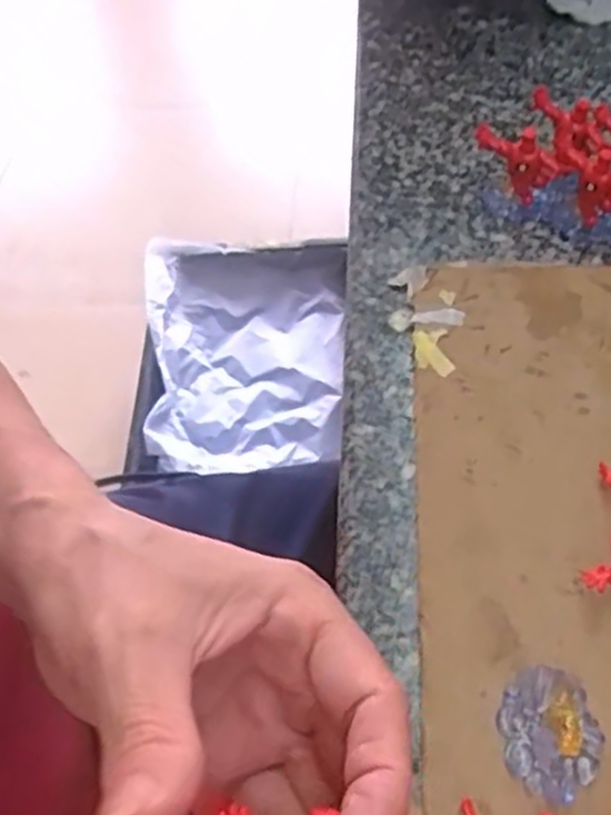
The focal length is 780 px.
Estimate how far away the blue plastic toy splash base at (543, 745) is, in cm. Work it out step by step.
Edges: (550, 667), (550, 806)
Physical size ≈ 4.4 cm
Size in the image = 806 − 667 = 139 px
Distance from the camera = focal length × physical size ÷ size in the image = 780 × 4.4 ÷ 139 = 24.7 cm
